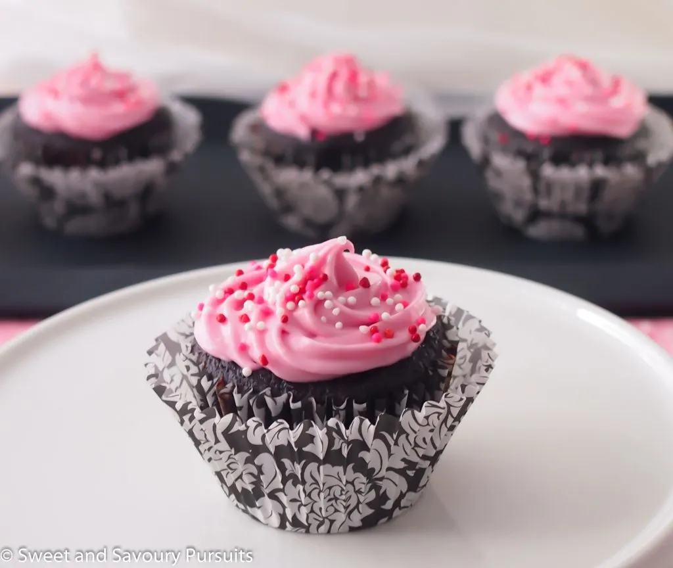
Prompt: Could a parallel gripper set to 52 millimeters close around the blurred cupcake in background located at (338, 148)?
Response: No

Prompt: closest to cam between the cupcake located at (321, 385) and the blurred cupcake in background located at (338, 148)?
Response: cupcake

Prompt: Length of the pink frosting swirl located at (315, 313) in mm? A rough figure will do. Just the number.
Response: 57

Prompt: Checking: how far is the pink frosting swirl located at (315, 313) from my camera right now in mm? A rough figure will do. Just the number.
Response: 313

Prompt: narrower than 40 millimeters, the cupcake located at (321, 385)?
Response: No

